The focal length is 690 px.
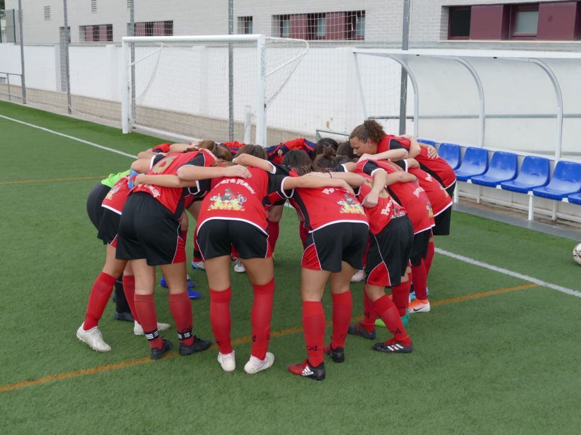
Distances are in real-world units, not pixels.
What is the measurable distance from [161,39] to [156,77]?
2.25m

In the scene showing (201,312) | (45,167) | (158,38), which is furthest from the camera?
(158,38)

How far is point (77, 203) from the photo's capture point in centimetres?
998

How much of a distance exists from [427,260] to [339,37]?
1297 cm

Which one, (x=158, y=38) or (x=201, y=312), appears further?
(x=158, y=38)

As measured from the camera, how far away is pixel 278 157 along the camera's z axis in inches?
254

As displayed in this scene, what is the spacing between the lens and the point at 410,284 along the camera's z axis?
5.36 meters

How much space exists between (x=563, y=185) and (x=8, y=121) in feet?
56.8

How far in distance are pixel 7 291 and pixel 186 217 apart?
186cm

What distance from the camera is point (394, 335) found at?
16.2 ft

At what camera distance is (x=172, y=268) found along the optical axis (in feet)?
15.6

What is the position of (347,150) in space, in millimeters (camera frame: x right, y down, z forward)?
(486, -568, 5817)

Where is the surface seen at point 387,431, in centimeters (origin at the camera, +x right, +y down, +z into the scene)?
(55, 123, 391)

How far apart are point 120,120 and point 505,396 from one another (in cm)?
1894

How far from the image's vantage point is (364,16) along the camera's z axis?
1716cm

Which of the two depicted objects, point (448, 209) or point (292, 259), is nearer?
point (448, 209)

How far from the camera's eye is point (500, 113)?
34.3 ft

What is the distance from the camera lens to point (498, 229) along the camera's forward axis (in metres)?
8.76

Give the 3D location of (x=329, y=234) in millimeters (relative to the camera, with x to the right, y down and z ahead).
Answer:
(247, 105, 4329)

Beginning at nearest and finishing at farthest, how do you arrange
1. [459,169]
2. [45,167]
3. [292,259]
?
[292,259]
[459,169]
[45,167]

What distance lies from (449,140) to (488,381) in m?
7.36

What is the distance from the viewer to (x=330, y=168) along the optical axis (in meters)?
4.95

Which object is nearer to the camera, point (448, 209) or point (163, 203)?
point (163, 203)
